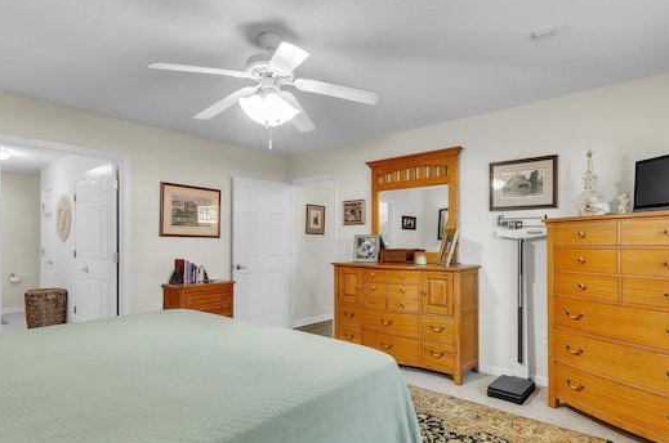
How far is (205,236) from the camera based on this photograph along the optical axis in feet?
15.1

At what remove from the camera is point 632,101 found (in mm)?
2734

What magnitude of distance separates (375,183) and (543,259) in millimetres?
1978

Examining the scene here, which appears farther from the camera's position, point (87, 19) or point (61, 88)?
point (61, 88)

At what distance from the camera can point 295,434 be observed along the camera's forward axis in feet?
3.76

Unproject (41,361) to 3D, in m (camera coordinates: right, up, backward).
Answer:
(-1.20, -0.58, -1.64)

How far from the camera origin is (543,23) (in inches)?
80.7

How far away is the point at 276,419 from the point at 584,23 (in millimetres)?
2485

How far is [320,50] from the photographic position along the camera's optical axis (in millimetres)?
2428

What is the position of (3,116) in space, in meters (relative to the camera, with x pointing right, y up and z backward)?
(-2.70, 0.85, -3.37)

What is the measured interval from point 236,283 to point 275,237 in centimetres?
85

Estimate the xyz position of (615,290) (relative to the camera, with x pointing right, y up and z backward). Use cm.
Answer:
(180, -44, -225)

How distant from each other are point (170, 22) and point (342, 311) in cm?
295

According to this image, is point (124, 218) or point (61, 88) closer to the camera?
point (61, 88)

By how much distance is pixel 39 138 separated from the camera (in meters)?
3.52

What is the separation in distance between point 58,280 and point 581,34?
22.3 ft

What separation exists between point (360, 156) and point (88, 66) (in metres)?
2.70

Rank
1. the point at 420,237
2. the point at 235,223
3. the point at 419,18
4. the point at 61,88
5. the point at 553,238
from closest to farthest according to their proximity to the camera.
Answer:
1. the point at 419,18
2. the point at 553,238
3. the point at 61,88
4. the point at 420,237
5. the point at 235,223

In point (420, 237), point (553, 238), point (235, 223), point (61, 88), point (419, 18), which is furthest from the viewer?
point (235, 223)

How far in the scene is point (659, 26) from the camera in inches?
80.0

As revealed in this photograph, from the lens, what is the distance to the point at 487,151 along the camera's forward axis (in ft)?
11.6

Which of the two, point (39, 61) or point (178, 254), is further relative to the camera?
point (178, 254)

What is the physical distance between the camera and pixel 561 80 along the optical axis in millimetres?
2773
